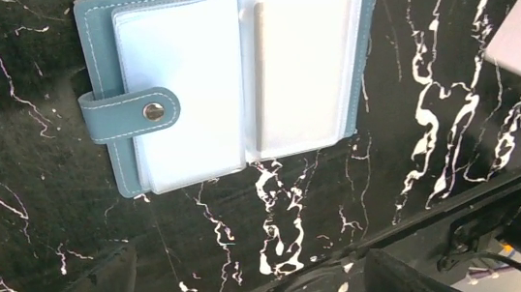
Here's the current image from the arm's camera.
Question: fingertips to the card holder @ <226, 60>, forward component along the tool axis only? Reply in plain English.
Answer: Along the tool axis, the card holder @ <226, 60> sits beyond the tool tip by 4.3 inches.

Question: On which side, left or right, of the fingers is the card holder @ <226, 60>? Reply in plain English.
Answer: To center on the card holder @ <226, 60>, the arm must translate left.

